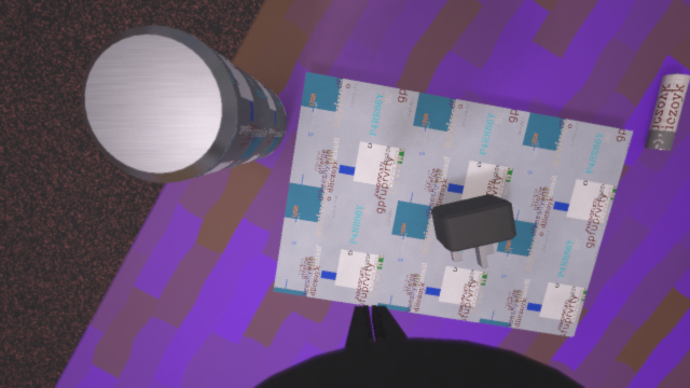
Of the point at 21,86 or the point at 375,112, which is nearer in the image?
the point at 375,112

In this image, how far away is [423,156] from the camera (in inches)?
9.66

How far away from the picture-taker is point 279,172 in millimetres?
259

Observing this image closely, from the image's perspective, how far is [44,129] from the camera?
1117 mm

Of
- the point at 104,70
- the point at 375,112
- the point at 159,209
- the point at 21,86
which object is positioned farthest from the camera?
the point at 21,86

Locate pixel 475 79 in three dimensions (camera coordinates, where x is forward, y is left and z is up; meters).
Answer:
(0.252, -0.091, 0.080)

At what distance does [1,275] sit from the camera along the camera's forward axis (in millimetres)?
1187

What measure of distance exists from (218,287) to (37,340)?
1.405 meters

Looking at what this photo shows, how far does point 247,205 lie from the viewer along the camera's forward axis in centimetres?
26.3

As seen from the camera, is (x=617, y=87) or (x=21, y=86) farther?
(x=21, y=86)

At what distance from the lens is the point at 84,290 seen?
1.201 meters

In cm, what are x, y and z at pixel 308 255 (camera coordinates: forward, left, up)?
(25.5, 2.5, -4.3)

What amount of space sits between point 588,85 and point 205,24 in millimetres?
1098

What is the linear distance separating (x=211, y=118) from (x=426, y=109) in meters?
0.157

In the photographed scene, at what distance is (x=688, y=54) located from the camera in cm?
25.3

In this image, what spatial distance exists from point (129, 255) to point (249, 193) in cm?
10.0

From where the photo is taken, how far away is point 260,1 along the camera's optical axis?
42.24 inches

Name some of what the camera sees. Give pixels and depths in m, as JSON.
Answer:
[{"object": "book", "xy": [427, 162], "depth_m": 0.246}, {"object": "plug", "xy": [473, 225], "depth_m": 0.219}, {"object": "battery", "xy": [667, 111], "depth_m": 0.246}, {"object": "can", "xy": [176, 107], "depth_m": 0.121}]
